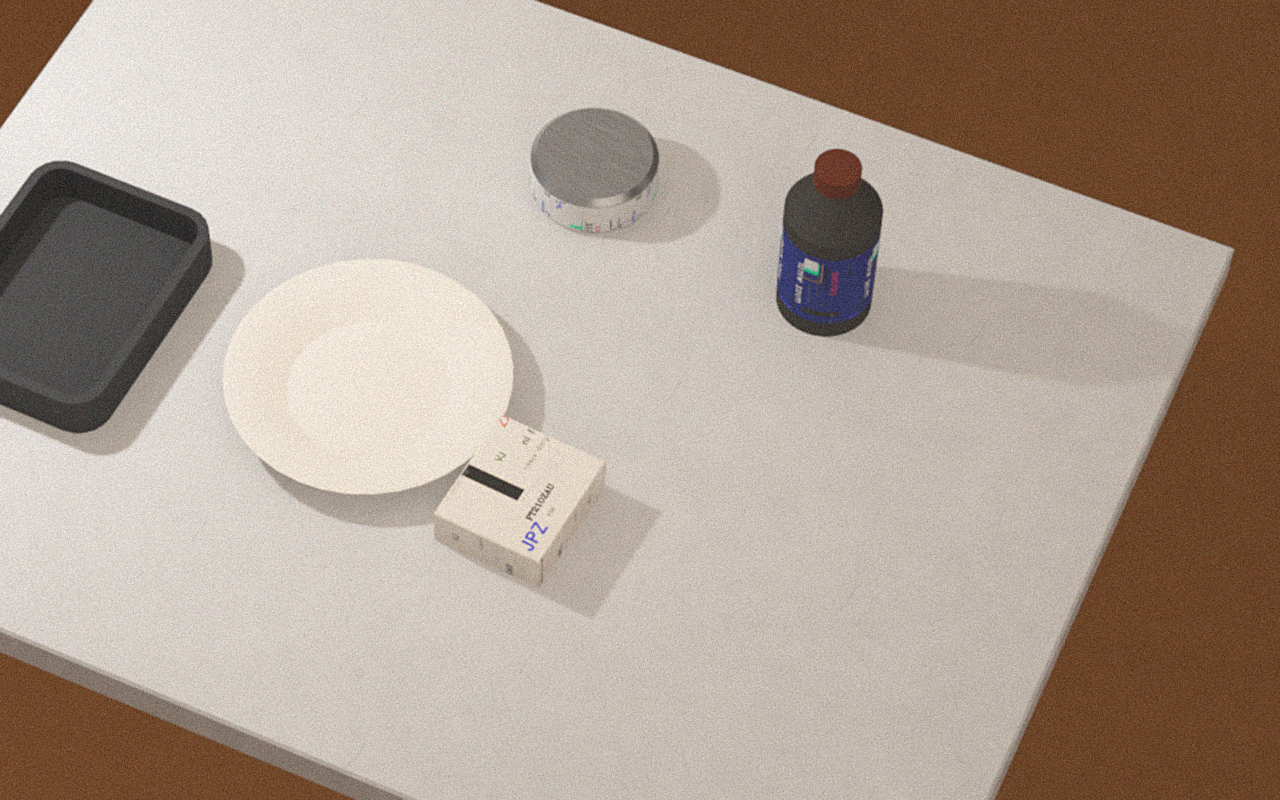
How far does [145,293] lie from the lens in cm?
228.7

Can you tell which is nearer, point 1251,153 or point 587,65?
point 587,65

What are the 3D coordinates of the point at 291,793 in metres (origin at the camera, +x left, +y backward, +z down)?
(0.310, -3.142, 0.350)

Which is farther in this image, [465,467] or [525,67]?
[525,67]

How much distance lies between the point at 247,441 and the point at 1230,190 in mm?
1622

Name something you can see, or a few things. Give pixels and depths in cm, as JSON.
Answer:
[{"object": "bottle", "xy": [829, 247], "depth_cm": 220.8}, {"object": "box", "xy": [519, 500], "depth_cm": 217.0}]

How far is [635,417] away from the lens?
7.361 ft

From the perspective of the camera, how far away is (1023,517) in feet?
7.240

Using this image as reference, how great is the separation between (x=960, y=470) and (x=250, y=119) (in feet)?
1.775

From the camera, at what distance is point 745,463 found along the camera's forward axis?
222.5cm

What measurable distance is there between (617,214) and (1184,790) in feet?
3.601

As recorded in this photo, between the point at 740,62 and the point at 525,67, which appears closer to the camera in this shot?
the point at 525,67

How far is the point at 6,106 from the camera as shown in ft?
11.787

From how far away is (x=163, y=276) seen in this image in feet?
7.531

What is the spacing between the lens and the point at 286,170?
235.3 centimetres

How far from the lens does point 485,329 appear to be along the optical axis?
2260 mm

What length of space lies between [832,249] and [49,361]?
504 millimetres

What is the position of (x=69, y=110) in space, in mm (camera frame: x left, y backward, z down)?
(384, -2378, -195)
